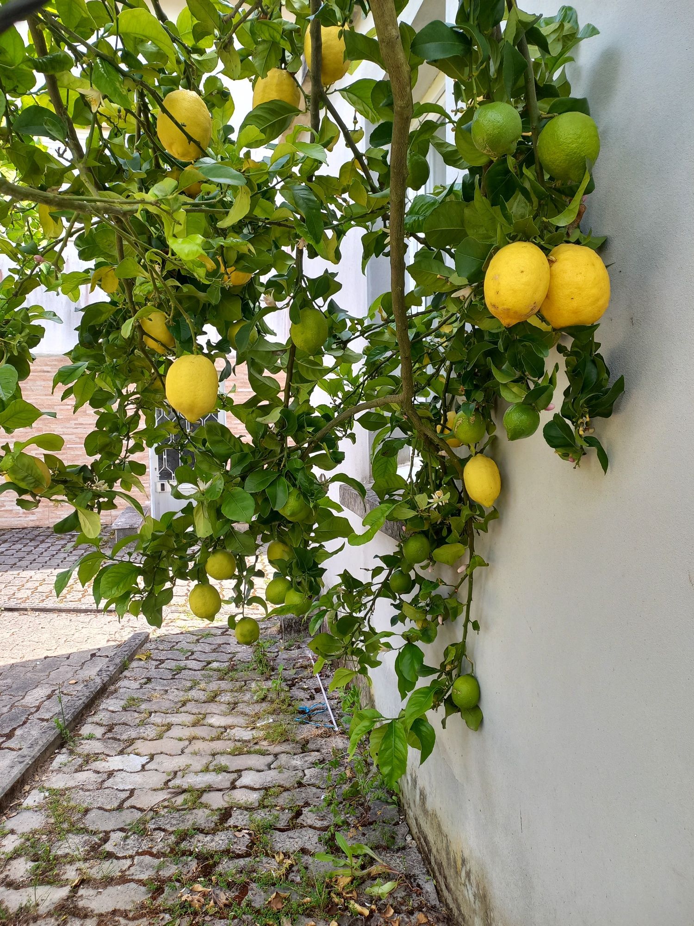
The 3D distance between the green unripe lemon seen at <568, 146> and the yellow citrus fruit cluster seen at <547, 284> comes to 0.160 meters.
The real-world width of the green unripe lemon seen at <568, 146> is close to 0.067 meters.
The ripening yellow-green lemon seen at <516, 282> is approximately 0.066 meters in width.
Along its longest axis, the yellow citrus fruit cluster seen at <547, 284> measures 0.135 meters.
